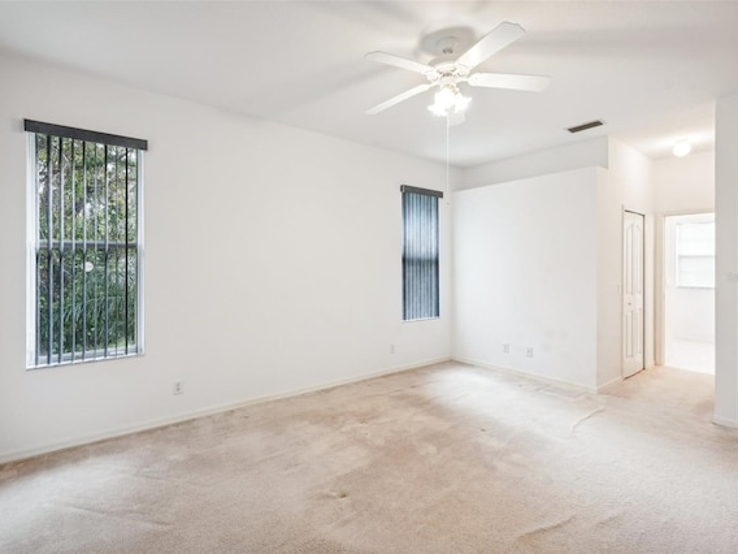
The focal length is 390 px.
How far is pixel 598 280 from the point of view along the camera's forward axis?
4.42 m

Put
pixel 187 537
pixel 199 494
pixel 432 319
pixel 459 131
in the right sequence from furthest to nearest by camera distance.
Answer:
1. pixel 432 319
2. pixel 459 131
3. pixel 199 494
4. pixel 187 537

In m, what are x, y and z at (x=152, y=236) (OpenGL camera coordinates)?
(-1.86, 0.35, -3.33)

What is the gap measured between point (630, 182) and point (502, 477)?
4229mm

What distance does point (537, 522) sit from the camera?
84.2 inches

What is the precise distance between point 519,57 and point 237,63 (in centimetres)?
203

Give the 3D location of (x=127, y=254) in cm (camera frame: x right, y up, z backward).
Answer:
(-201, 19, -322)

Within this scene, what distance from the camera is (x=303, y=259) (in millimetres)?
4316

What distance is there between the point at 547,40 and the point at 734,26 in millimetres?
1113

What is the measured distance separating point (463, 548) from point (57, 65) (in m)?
4.10

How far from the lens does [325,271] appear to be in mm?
4510

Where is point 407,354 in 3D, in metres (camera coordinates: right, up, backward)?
(0.51, -1.04, -5.34)

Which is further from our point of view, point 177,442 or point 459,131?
point 459,131

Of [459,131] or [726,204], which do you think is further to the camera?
[459,131]

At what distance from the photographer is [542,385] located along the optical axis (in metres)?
4.64

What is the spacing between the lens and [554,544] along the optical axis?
1968mm

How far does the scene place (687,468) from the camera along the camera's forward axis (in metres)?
2.73

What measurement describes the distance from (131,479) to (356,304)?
112 inches

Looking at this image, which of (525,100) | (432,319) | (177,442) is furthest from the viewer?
(432,319)

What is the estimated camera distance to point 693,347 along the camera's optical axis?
6.99 metres

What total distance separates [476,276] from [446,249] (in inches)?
23.9

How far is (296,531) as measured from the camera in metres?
2.05

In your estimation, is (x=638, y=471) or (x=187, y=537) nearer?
(x=187, y=537)
